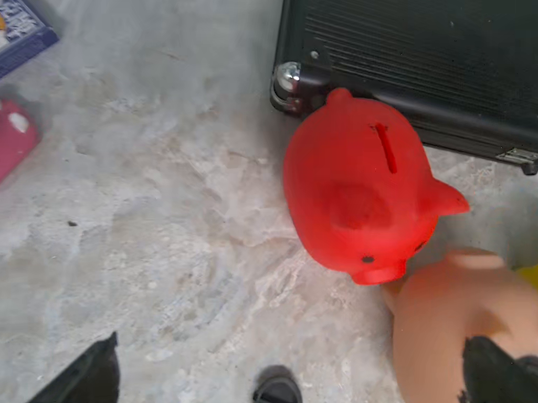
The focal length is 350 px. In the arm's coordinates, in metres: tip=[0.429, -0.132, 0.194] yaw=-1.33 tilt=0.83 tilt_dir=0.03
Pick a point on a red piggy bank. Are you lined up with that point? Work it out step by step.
Red piggy bank: at (368, 201)
Going straight down, the gripper lands at: (233, 306)
Error right in the picture ~ 0.068 m
Error up in the picture ~ 0.058 m
Picture right, in the arm's axes = (cos(yaw), sin(yaw)) = (cos(-1.33), sin(-1.33)) = (0.238, -0.971)
Picture up, in the arm's axes = (-sin(yaw), cos(yaw)) = (0.971, 0.238)
Move = error right * picture right + error up * picture up = 0.068 * (0.238, -0.971) + 0.058 * (0.971, 0.238) = (0.073, -0.052) m
Goal = tip + move = (0.429, -0.132) + (0.073, -0.052) = (0.502, -0.184) m
Distance to move = sqrt(0.073**2 + (-0.052)**2) = 0.090 m
Lined up (within 0.02 m)? 0.090 >= 0.02, so no
